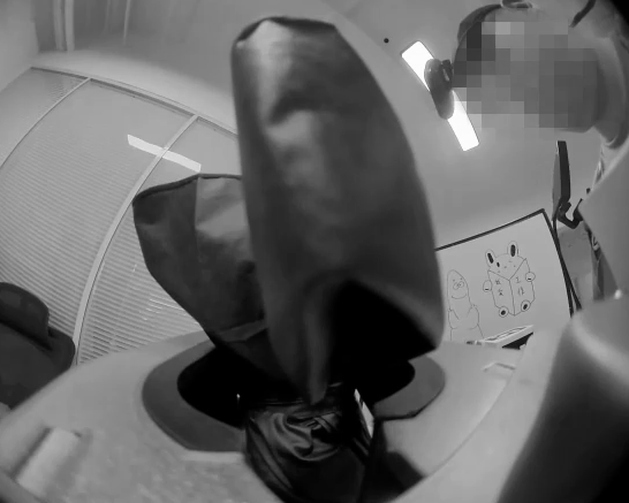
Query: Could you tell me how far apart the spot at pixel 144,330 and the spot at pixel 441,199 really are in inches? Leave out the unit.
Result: 71.7
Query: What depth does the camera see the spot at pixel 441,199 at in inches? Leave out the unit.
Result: 40.1
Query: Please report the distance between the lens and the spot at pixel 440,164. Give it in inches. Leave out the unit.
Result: 41.1
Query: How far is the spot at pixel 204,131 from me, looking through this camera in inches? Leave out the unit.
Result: 35.5
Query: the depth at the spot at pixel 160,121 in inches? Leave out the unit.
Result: 27.5
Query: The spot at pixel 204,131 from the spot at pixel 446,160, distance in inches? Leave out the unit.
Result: 67.6
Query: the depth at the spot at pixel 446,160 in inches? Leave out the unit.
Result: 39.4
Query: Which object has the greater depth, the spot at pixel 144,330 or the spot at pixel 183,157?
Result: spot at pixel 183,157
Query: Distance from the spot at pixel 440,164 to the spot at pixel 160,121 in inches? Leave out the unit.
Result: 77.5
